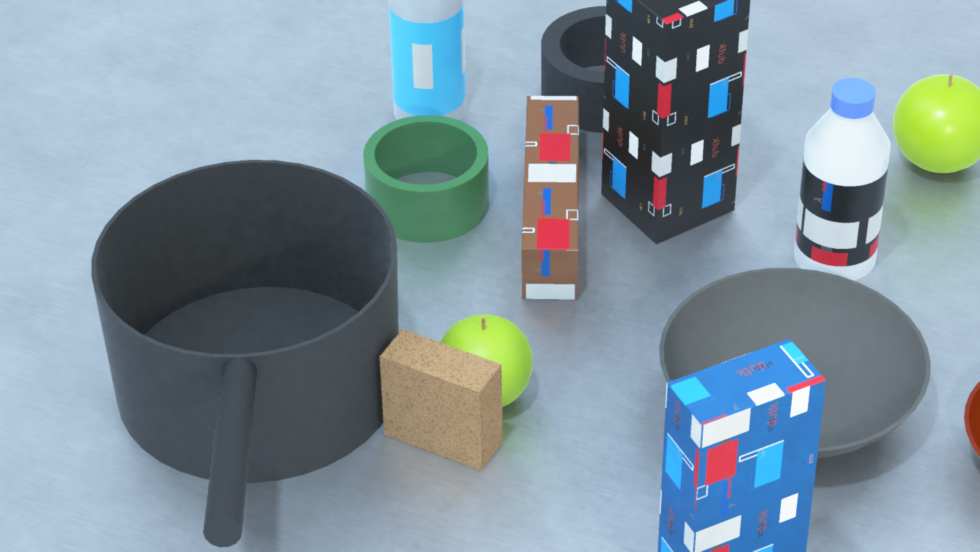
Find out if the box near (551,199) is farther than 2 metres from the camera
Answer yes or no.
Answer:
no
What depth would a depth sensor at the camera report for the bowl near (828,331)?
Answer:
Approximately 1.58 metres.
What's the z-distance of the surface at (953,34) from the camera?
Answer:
1.87 metres or so.
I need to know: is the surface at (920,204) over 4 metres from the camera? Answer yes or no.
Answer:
no
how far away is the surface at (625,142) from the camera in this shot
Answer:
1.65 metres or so.
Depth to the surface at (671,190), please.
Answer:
1.64 metres or so.
